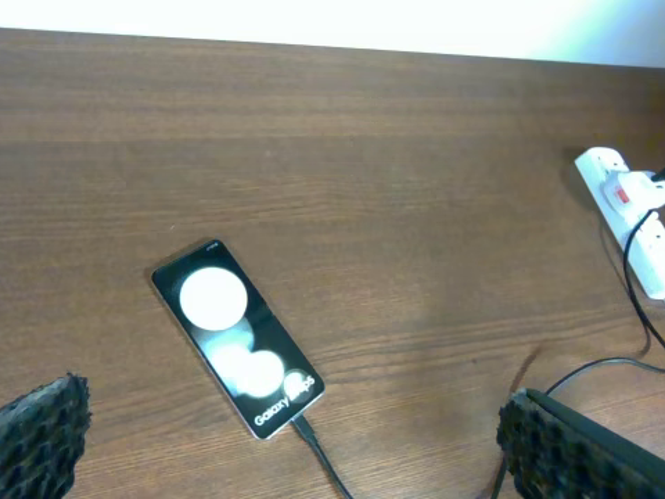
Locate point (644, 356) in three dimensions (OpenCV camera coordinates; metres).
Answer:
(0.346, 0.119, 0.517)

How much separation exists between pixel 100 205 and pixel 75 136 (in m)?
0.08

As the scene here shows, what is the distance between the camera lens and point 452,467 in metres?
0.39

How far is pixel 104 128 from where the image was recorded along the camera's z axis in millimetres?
425

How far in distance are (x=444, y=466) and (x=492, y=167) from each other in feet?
1.19

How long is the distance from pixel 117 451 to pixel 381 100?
473mm

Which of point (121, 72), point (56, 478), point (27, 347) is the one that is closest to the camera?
point (56, 478)

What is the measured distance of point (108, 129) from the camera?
42.5 centimetres

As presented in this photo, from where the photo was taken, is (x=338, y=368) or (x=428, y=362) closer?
(x=338, y=368)

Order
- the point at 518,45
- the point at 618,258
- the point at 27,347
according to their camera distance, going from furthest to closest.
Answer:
1. the point at 518,45
2. the point at 618,258
3. the point at 27,347

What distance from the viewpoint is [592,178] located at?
0.61 meters

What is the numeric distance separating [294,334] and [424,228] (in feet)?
0.64

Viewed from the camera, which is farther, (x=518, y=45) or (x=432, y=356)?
(x=518, y=45)

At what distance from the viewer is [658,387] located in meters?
0.50

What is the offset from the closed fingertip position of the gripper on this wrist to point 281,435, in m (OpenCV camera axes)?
(-0.033, 0.114, 0.258)

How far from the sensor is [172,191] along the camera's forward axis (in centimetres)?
41.8

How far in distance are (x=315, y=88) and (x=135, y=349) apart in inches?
14.30

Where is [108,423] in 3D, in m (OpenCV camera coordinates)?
(-0.164, 0.127, 0.317)

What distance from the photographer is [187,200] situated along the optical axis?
420 millimetres

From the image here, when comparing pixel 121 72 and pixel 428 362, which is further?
pixel 121 72

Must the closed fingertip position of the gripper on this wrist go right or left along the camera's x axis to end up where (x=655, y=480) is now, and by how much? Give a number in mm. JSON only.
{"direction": "right", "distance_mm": 51}

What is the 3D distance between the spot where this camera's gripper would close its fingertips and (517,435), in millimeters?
47

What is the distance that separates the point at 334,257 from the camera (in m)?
0.44

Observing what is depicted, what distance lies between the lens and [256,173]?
1.505ft

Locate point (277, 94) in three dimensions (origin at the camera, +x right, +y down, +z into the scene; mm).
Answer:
(-64, -178, 517)

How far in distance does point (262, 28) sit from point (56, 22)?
0.732 ft

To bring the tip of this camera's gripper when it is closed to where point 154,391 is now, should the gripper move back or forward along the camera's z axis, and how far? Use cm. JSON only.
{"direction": "forward", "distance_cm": 24.2}
